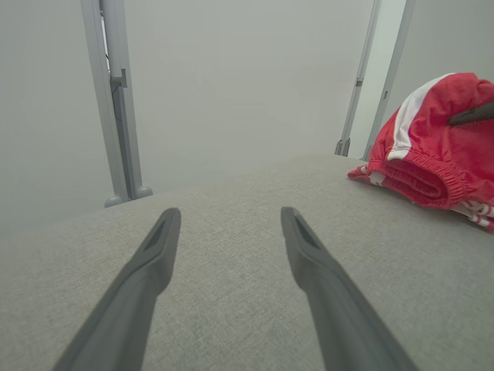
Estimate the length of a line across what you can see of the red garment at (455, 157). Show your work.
Physical size ≈ 14.5 cm
Edges: (436, 208), (485, 80)
Size in the image = √((485 − 436)² + (208 − 80)²) = 137 px
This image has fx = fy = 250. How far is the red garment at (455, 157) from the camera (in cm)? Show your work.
Depth = focal length × physical size ÷ size in the image = 250 × 14.5 ÷ 137 = 26.5 cm
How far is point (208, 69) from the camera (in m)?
0.595
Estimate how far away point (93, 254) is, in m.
0.207
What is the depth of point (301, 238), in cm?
8.3
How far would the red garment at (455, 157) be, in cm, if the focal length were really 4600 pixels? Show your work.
Depth = focal length × physical size ÷ size in the image = 4600 × 14.5 ÷ 137 = 486.9 cm
